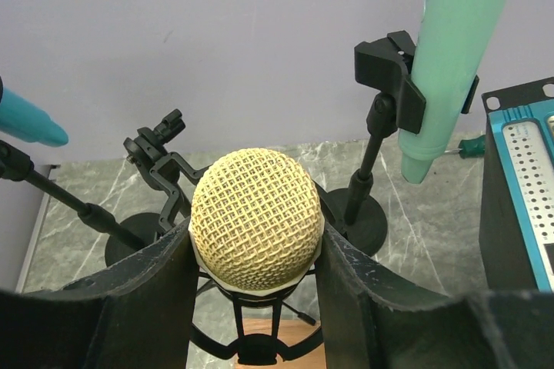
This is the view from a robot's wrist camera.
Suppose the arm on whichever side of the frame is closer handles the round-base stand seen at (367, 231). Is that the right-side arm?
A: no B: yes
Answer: B
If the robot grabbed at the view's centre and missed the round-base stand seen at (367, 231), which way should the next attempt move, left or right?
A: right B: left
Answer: A
